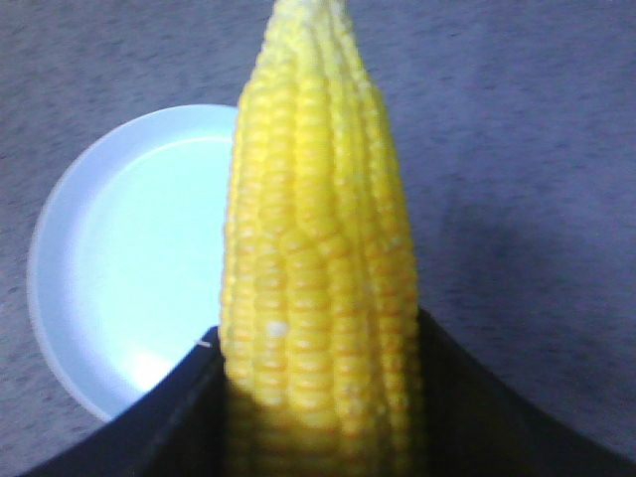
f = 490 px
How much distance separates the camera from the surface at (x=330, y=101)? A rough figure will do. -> About 0.10 meters
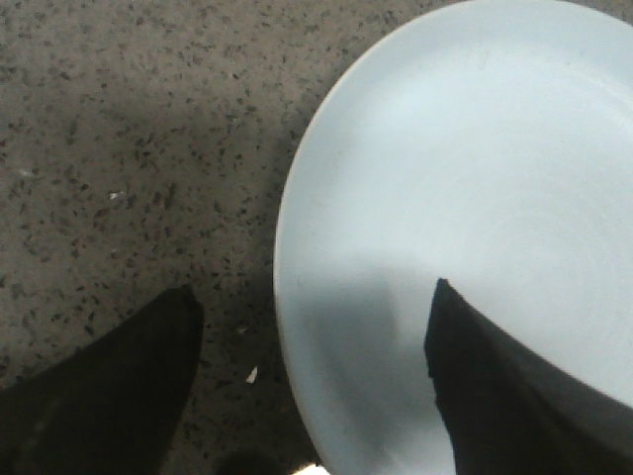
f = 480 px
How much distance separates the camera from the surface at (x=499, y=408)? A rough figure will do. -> About 0.08 meters
